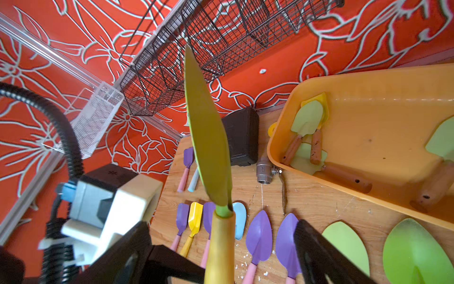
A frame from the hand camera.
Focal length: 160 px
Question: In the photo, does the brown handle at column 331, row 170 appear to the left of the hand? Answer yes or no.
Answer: no

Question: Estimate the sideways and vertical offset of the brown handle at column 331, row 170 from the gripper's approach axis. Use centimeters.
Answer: right by 23.7 centimeters and down by 12.4 centimeters

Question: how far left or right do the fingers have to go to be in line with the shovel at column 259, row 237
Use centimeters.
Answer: right by 9.0 centimeters

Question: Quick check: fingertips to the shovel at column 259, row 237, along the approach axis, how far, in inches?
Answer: approximately 7.4 inches

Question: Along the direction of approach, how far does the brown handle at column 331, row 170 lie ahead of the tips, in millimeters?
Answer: approximately 221 millimeters

